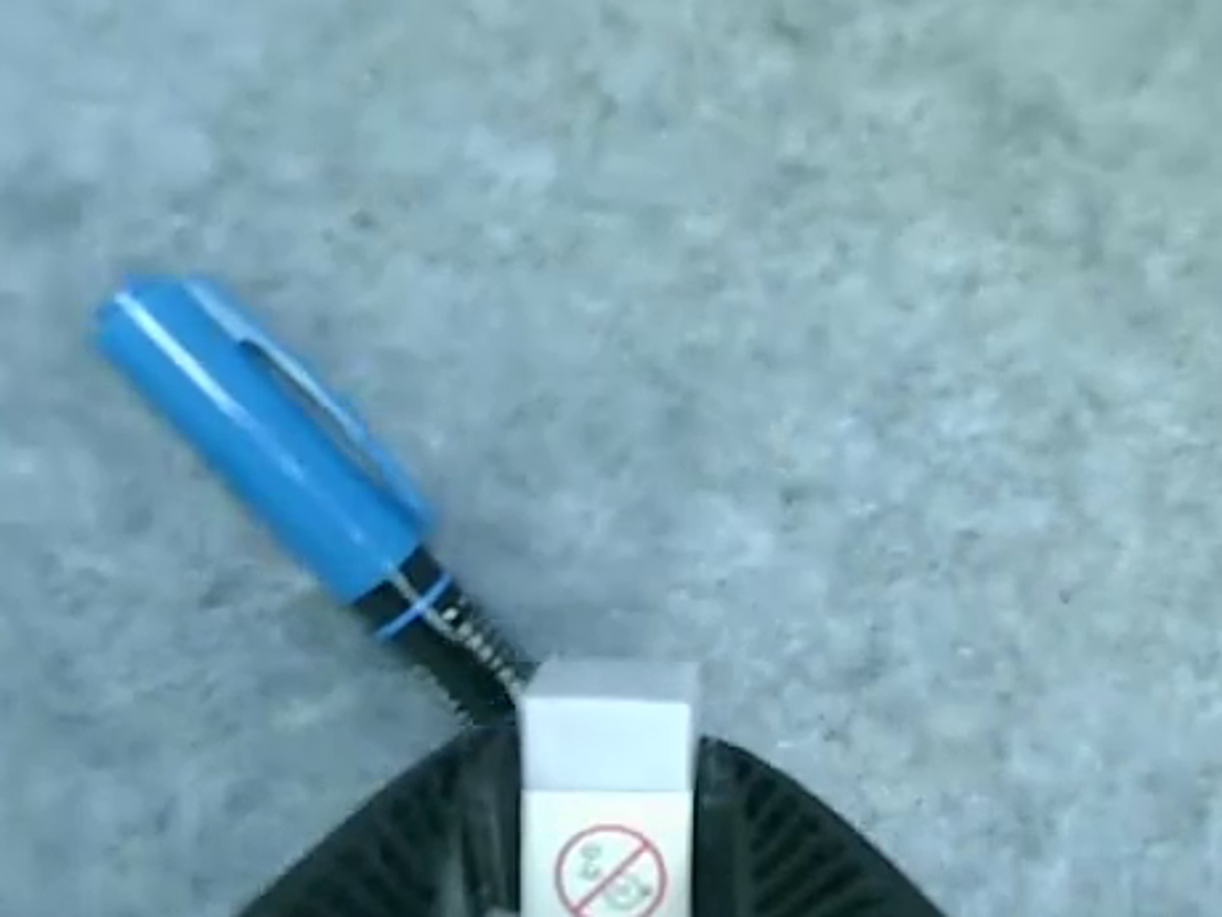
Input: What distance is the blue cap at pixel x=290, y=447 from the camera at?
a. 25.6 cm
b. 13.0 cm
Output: b
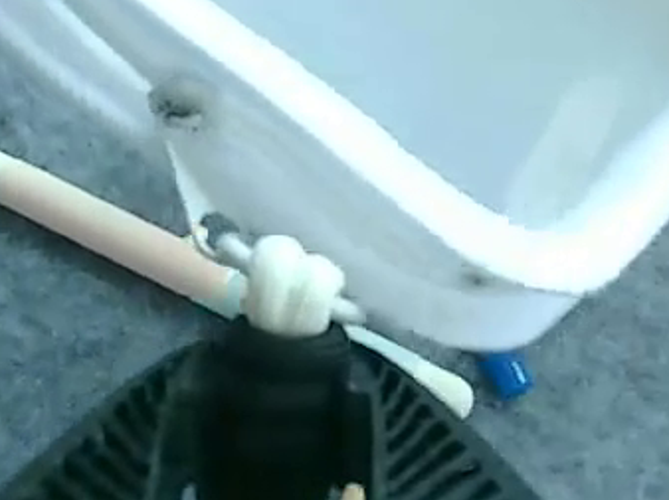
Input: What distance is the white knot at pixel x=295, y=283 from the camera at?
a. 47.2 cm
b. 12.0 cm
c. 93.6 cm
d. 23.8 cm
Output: b
